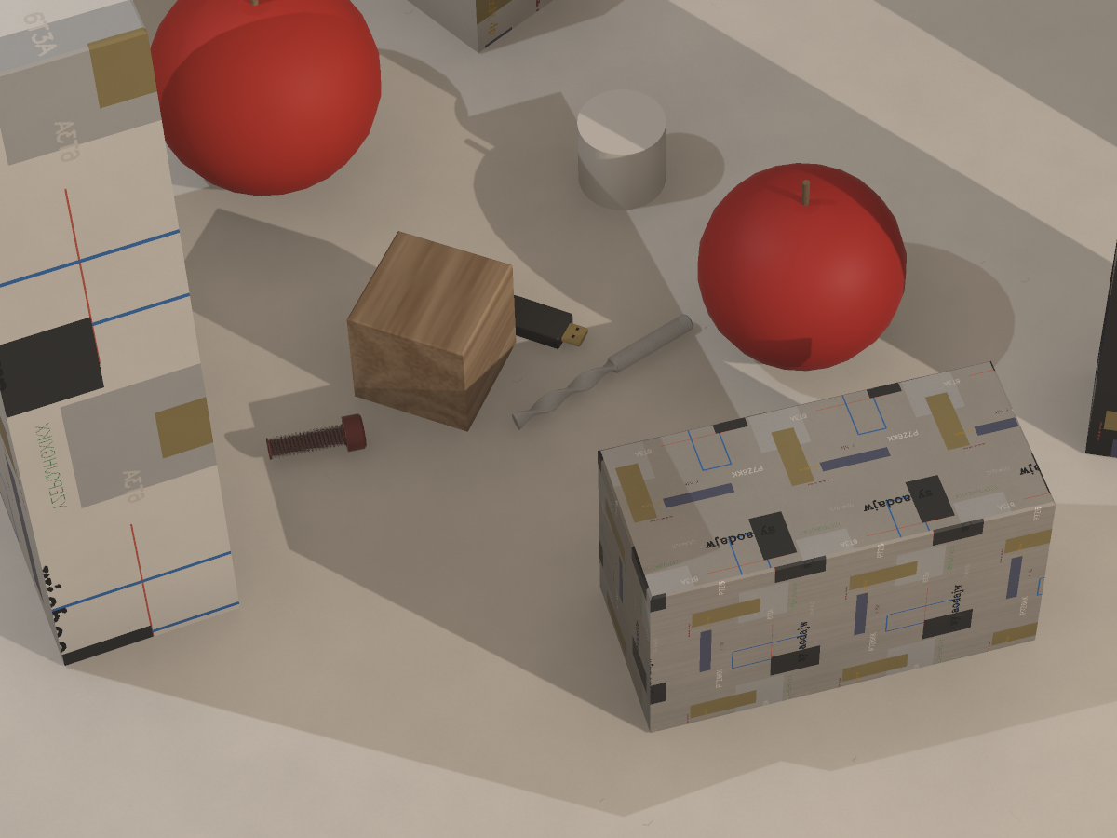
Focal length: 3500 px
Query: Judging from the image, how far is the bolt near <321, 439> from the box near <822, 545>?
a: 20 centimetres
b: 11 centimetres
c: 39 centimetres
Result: a
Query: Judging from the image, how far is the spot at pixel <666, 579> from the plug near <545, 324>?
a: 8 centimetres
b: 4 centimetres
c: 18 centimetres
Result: c
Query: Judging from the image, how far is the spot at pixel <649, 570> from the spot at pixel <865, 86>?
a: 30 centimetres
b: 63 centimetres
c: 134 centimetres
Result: a
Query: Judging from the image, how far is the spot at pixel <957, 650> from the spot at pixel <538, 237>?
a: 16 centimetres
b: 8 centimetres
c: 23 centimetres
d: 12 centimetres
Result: c
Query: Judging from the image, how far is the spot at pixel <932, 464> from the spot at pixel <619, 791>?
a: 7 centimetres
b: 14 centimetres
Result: b
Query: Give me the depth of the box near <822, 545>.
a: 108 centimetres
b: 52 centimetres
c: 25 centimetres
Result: a
